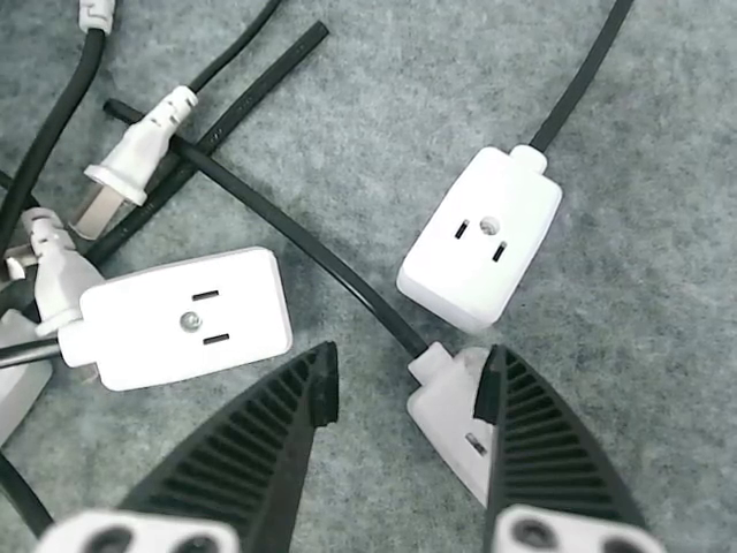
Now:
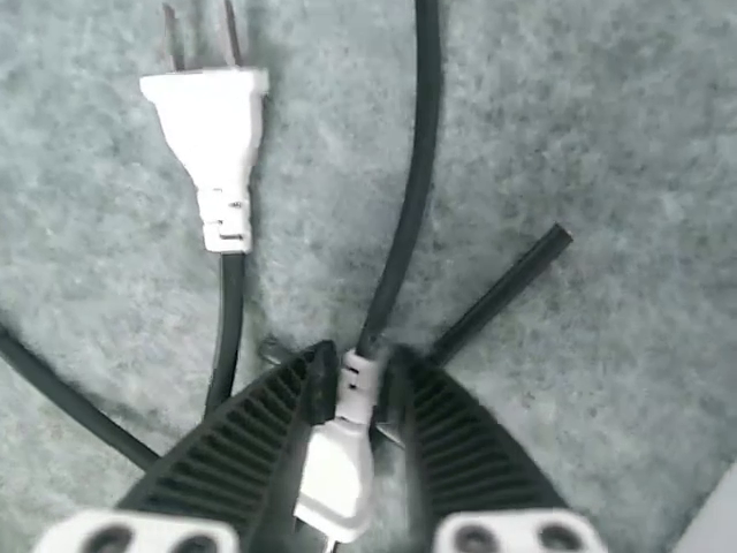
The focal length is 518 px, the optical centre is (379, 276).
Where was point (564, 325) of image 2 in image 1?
[329, 100]
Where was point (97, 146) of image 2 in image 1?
out of view
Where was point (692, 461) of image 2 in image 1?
[420, 198]
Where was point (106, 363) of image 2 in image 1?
out of view
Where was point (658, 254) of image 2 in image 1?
[388, 55]
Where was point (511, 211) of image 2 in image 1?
[294, 24]
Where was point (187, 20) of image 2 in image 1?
out of view
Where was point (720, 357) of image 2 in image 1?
[433, 124]
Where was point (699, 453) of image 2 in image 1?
[425, 192]
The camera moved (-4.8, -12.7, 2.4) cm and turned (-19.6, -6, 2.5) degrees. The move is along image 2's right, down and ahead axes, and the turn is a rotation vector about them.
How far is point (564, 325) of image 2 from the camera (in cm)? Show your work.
In image 1: (329, 100)
Lens distortion: small
With the camera's turn undone = (329, 100) rotated by (19.6, 6, -2.5) degrees = (366, -130)
Disparity in y = -130 - 325 = -455 px
Pixels from centre = -130 - 276 = -406 px
Depth = (focal length · move down - pixels from centre · move ahead) / disparity = (518 · (-12.7) - (-406) · 2.4) / (-455) = (-6578.6 - (-974.4)) / (-455) = -5604.2 / (-455) = 12.3 cm
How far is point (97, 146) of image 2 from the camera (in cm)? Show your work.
In image 1: out of view, so can't triangulate
Estimated depth ≈ 12.3 cm
